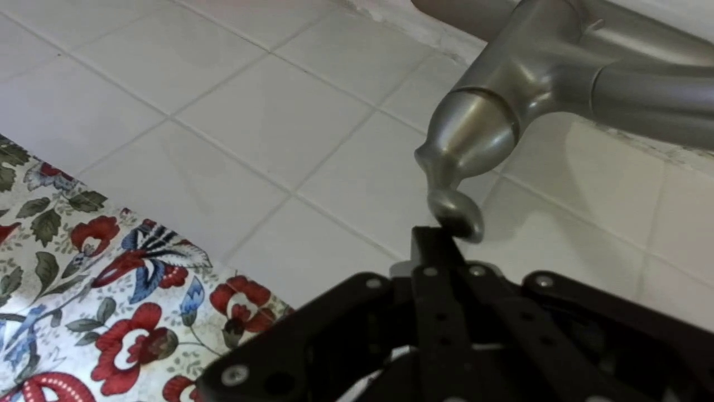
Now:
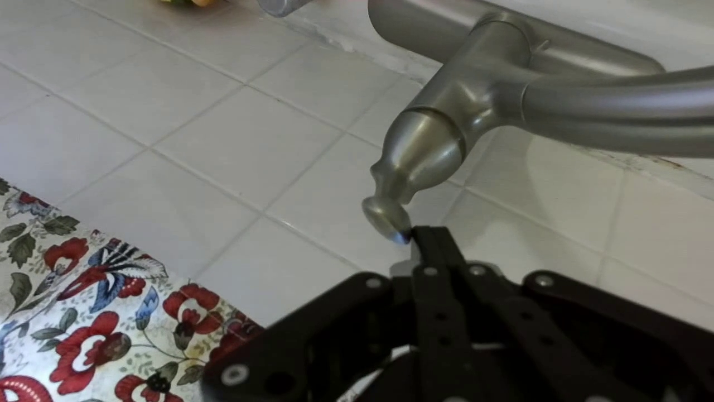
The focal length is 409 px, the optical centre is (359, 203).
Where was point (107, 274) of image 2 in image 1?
[145, 261]
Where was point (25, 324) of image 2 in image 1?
[57, 311]
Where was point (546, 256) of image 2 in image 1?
[586, 251]
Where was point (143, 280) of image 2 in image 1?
[185, 269]
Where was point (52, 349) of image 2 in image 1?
[91, 344]
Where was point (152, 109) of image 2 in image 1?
[171, 74]
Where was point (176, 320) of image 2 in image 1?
[225, 316]
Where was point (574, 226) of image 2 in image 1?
[615, 220]
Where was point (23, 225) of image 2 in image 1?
[47, 200]
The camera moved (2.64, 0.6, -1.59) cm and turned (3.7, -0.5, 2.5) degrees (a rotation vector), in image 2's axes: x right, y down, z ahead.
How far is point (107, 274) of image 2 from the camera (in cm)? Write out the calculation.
Match in image 1: (145, 261)
Lens distortion: small
Corrected for the turn = (145, 261) rotated by (-3.7, 0.5, -2.5) degrees = (150, 297)
Shift in x = 150 - 107 = 43 px
Pixels from centre = 150 - 359 = -209 px
Depth = (focal length · move right - pixels from centre · move ahead) / shift = (409 · 2.64 - (-209) · (-1.59)) / 43 = (1079.76 - 332.31) / 43 = 747.45 / 43 = 17.4 cm
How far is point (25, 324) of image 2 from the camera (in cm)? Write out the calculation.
Match in image 1: (57, 311)
Lens distortion: small
Corrected for the turn = (57, 311) rotated by (-3.7, 0.5, -2.5) degrees = (62, 352)
Shift in x = 62 - 25 = 37 px
Pixels from centre = 62 - 359 = -297 px
Depth = (focal length · move right - pixels from centre · move ahead) / shift = (409 · 2.64 - (-297) · (-1.59)) / 37 = (1079.76 - 472.23) / 37 = 607.53 / 37 = 16.4 cm
